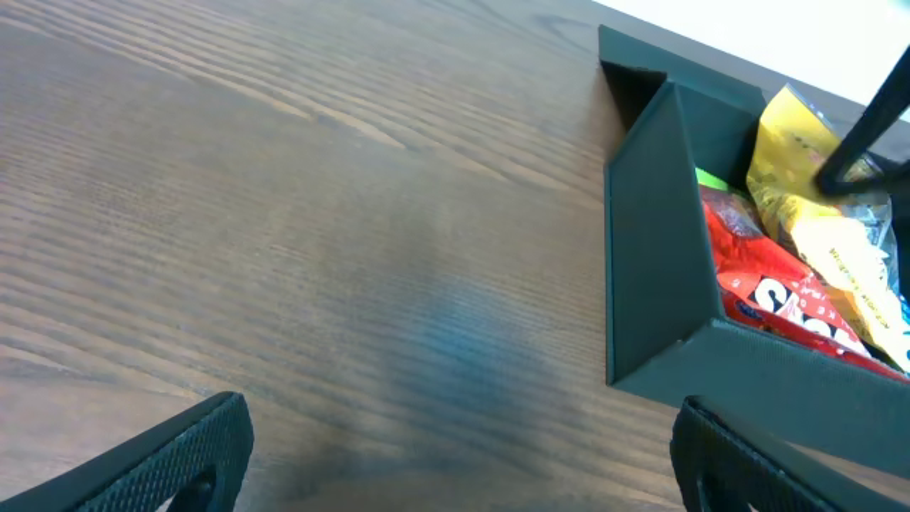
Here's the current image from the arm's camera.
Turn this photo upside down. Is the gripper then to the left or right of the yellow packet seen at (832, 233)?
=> right
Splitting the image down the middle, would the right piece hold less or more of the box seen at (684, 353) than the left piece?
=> more
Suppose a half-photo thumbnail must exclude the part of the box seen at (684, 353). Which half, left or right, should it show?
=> left
